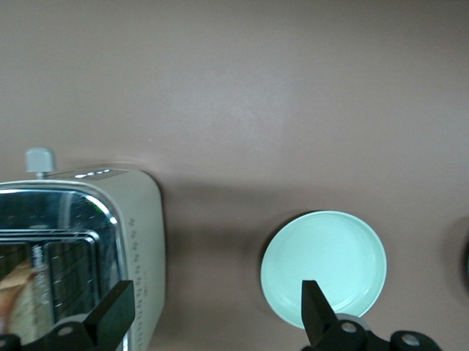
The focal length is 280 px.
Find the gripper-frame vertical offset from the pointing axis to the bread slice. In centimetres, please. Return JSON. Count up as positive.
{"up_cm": -6.2}
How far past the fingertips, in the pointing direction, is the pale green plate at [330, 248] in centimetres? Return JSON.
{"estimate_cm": 28.8}
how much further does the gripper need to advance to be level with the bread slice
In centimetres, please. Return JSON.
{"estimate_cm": 7.7}
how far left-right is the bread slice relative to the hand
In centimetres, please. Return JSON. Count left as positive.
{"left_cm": 17.5}
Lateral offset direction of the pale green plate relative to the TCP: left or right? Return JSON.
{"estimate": "right"}
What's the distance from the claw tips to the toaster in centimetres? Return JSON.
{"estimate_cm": 16.2}
